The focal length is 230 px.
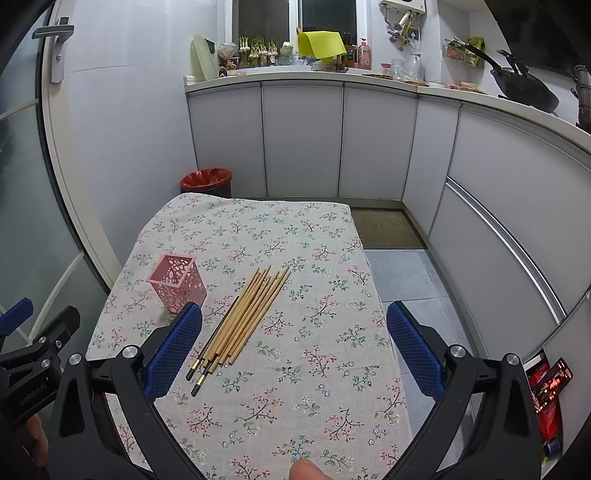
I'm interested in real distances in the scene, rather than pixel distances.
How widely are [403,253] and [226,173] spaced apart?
0.943 metres

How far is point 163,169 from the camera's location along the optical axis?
2.756ft

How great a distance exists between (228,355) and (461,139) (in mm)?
967

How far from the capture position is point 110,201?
545mm

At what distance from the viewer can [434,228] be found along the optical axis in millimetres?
899

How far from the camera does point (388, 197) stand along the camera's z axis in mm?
1245

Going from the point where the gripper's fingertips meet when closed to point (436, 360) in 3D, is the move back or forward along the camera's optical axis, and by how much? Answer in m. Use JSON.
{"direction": "back", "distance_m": 0.067}

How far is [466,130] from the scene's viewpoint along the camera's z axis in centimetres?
57.7

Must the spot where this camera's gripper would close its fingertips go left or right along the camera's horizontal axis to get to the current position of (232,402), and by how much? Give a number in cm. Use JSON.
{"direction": "left", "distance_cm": 9.3}

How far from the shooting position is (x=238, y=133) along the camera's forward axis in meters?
1.047

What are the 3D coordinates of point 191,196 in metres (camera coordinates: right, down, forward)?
(-0.355, -0.151, 0.708)

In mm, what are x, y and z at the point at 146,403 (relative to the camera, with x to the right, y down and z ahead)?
(-43, 47, 42)

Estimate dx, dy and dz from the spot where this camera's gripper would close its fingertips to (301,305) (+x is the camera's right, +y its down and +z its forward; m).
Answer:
(0.011, 0.084, 0.290)

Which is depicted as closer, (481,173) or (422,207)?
(481,173)

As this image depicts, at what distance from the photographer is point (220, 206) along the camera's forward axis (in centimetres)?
70.4

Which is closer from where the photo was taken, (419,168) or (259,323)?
(259,323)

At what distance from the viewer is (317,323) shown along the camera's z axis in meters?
0.383

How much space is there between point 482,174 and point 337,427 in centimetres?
79.3

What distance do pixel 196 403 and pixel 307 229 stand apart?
1.590 ft

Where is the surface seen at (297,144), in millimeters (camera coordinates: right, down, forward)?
(12, -490, 1081)

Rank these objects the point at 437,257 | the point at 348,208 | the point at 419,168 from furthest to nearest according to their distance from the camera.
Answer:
the point at 419,168, the point at 437,257, the point at 348,208

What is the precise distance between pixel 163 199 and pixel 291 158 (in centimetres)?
66.7

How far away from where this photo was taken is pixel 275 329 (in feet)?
1.236

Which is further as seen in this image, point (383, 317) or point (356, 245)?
point (356, 245)

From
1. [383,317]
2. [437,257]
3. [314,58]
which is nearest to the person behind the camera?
[383,317]

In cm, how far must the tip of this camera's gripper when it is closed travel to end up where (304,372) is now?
24.4

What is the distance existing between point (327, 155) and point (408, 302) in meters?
0.804
